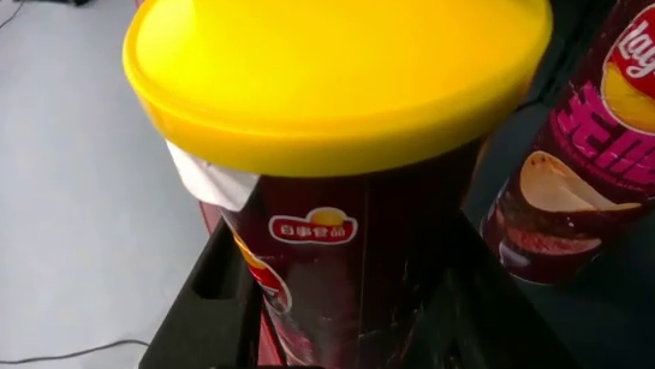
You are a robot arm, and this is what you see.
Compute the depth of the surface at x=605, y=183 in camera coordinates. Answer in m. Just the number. 0.17
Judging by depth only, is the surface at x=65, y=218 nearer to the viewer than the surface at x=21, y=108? yep
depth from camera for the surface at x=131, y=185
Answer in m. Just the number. 1.38
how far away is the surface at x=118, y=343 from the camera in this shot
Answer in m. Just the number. 1.07
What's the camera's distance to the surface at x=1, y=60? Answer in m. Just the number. 1.87
